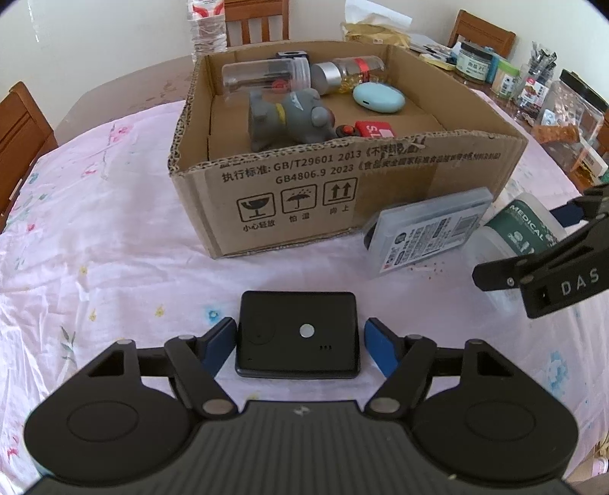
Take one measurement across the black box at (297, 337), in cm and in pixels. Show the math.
Physical span ~ 4.9 cm
Endpoints: (297, 379), (298, 291)
Span in pixels = sqrt((298 - 297)**2 + (379 - 291)**2) = 88 px
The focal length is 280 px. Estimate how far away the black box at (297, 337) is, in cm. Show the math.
Depth = focal length * physical span / span in pixels = 280 * 4.9 / 88 = 15.6 cm
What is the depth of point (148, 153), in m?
0.26
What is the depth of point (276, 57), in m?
0.27
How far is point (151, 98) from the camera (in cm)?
35.3
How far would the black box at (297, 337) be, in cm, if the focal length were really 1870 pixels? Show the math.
Depth = focal length * physical span / span in pixels = 1870 * 4.9 / 88 = 104.1 cm
